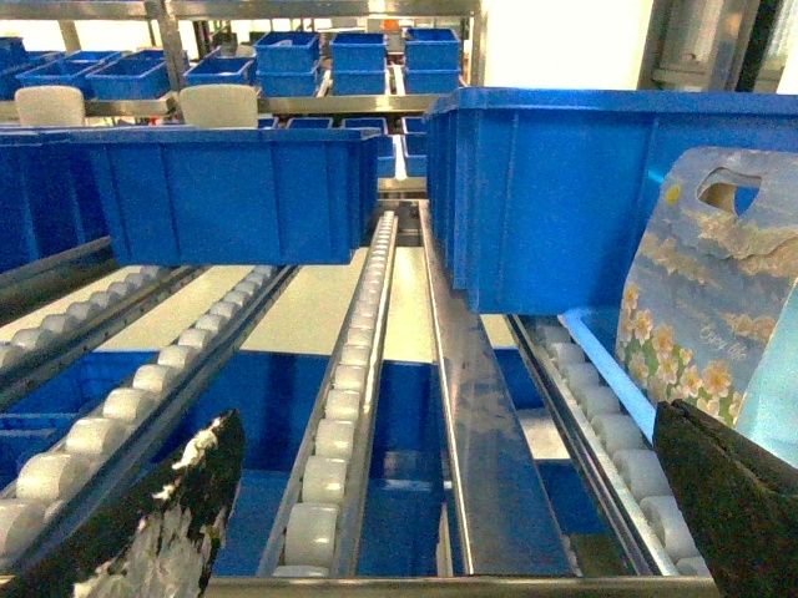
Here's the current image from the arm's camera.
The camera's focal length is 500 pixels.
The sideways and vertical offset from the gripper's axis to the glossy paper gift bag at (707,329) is 14 cm right and 7 cm down.
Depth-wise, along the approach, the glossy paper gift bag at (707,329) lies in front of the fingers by 14 cm.
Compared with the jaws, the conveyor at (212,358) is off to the left.
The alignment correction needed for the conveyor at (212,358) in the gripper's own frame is 18 cm left and 20 cm down.
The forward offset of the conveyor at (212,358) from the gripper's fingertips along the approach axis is 29 cm.
